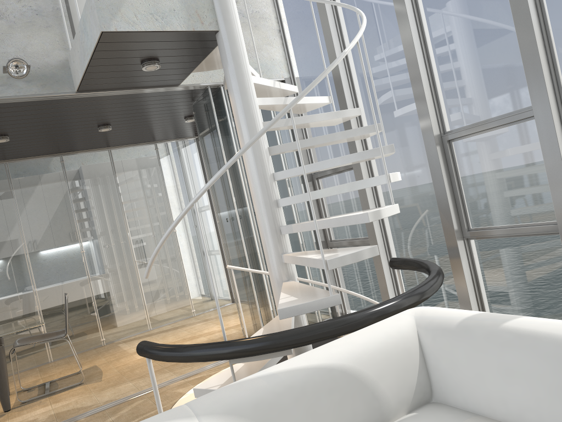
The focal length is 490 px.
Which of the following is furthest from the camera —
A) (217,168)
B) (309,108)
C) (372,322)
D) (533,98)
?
(217,168)

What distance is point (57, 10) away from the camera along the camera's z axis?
4.22 m

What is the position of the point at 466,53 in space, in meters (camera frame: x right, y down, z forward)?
(1.33, -1.13, 3.50)

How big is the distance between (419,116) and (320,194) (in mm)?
1117

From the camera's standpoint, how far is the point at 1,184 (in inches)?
248

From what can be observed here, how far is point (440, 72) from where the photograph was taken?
3720mm

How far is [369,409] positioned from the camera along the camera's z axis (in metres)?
1.97

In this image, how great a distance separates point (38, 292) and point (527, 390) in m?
6.19

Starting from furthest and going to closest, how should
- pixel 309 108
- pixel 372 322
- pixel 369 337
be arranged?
1. pixel 309 108
2. pixel 372 322
3. pixel 369 337

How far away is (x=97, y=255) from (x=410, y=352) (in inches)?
220

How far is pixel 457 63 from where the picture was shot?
357 cm

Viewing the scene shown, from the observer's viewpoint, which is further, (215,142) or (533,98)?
(215,142)

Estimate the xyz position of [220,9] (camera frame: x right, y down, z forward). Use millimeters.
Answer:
(-442, -1471, 3549)

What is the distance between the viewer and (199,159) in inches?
303

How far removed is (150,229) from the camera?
718cm

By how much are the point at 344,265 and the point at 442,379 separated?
846 millimetres

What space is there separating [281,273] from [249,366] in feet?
2.46

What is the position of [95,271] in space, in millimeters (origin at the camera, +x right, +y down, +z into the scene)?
(-2560, 831, 6727)

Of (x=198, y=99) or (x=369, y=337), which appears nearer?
(x=369, y=337)

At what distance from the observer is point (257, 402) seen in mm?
1788

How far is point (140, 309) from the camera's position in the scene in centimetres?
701

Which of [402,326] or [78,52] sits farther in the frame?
[78,52]

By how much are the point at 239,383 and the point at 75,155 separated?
574 centimetres
